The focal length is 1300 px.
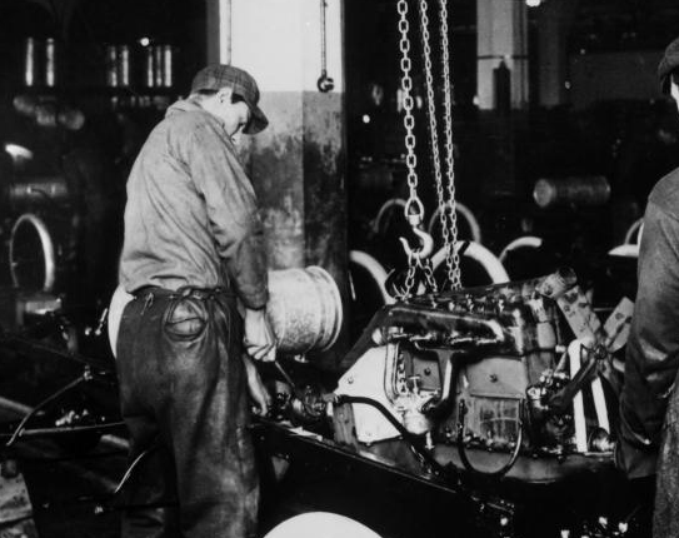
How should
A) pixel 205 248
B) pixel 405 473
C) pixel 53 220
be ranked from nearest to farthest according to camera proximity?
pixel 405 473, pixel 205 248, pixel 53 220

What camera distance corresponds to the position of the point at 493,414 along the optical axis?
3.74m

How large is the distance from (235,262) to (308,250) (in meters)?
2.48

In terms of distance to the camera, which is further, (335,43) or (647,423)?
(335,43)

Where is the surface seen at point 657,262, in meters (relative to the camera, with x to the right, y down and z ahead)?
(0.63, -0.01, 2.59)

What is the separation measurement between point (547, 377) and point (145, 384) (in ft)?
3.80

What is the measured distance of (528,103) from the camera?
1693 cm

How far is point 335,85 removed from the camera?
250 inches

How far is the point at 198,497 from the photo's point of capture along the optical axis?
148 inches

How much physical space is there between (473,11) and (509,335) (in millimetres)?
22671

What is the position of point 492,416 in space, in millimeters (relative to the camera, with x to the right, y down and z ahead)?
(441, 425, 3739)

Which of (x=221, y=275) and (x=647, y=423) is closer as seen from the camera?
(x=647, y=423)

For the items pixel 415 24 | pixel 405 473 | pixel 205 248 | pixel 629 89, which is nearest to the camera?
pixel 405 473

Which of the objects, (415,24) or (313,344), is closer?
(313,344)

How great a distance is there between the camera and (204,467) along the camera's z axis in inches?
147

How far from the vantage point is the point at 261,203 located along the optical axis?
6384 millimetres

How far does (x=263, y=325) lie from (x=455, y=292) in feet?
1.97

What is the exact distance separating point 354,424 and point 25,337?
218 centimetres

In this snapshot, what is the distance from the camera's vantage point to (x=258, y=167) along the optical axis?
253 inches

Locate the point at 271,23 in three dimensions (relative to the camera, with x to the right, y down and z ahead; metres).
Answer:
(-0.32, -1.16, 6.30)

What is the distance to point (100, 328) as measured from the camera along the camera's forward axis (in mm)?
5828

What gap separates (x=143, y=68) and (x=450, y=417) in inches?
812

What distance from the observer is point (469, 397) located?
379 cm
